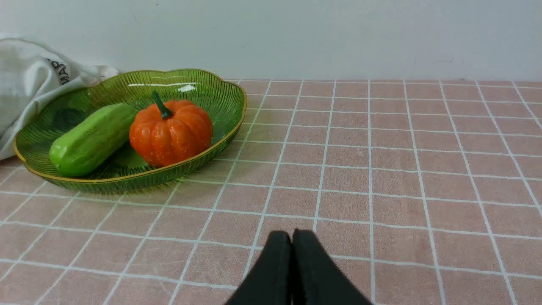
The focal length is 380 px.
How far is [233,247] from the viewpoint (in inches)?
12.34

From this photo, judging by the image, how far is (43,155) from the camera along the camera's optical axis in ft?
1.33

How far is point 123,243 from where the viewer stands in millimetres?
326

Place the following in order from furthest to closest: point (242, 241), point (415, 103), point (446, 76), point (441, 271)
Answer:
point (446, 76) > point (415, 103) > point (242, 241) > point (441, 271)

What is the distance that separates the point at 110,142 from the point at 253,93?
0.22 meters

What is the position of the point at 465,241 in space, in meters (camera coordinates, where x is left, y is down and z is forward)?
(-0.146, 0.064, 0.304)

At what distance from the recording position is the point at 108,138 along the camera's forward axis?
16.09 inches

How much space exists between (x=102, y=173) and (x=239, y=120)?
0.504ft

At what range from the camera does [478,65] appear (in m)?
0.53

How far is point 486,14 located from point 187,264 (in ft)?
1.53

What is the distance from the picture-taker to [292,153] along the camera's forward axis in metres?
0.42

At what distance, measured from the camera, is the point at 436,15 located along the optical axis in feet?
1.64

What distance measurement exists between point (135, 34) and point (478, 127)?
49.2cm

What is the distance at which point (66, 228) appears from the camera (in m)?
0.35

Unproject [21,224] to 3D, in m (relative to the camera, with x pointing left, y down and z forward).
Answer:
(0.237, 0.060, 0.355)

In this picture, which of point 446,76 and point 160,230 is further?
point 446,76

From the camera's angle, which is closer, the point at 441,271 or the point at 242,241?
the point at 441,271

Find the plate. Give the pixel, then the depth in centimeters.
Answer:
(220,97), 49.3 centimeters
